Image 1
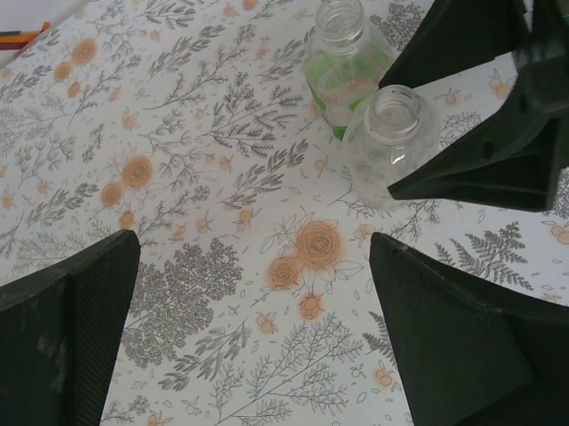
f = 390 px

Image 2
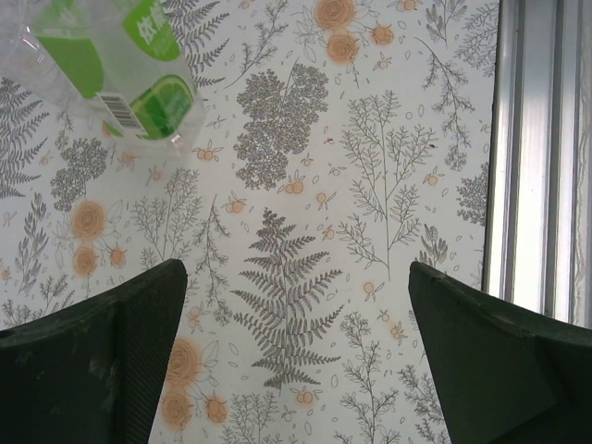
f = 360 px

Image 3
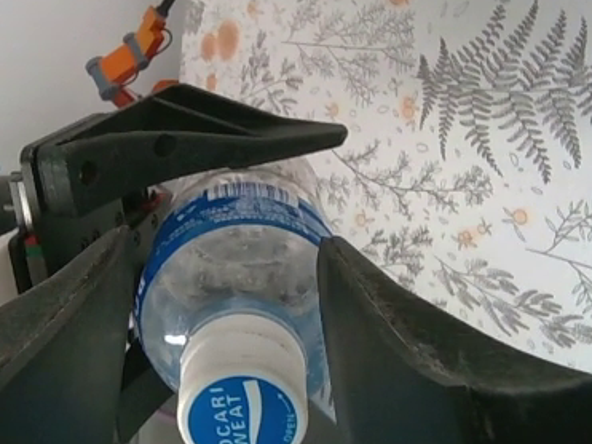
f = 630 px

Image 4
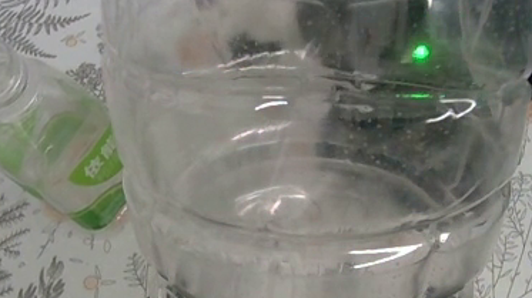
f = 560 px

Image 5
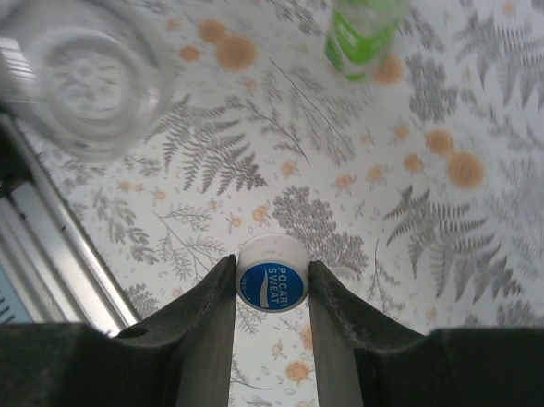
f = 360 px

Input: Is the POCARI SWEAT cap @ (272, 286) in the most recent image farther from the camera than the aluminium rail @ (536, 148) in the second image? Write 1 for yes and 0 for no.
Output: 0
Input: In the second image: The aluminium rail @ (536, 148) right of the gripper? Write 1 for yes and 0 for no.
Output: 1
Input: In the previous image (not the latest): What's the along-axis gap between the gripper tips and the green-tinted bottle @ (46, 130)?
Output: 11.8 centimeters.
